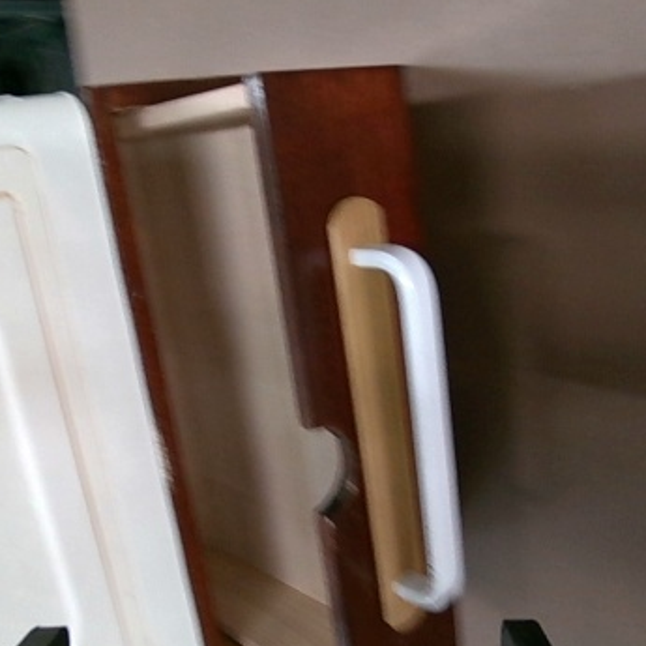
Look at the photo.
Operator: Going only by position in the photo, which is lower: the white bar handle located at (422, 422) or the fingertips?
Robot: The fingertips are lower in the photo.
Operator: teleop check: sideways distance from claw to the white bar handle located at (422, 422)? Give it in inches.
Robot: Just about 2.0 in to the right.
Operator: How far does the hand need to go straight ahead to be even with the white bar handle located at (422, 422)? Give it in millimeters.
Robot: It's 148 mm.
